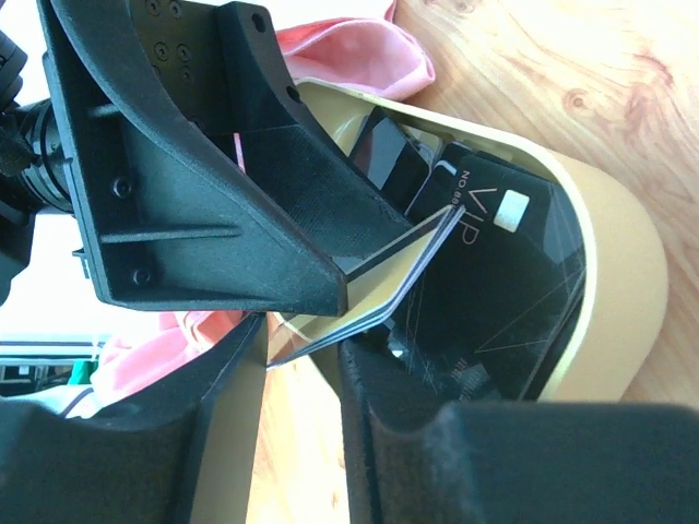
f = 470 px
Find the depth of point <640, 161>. 13 centimeters
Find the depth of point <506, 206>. 14 centimeters
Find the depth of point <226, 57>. 18 centimeters
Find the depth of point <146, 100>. 13 centimeters
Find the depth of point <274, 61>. 18 centimeters
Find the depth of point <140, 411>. 7 centimeters
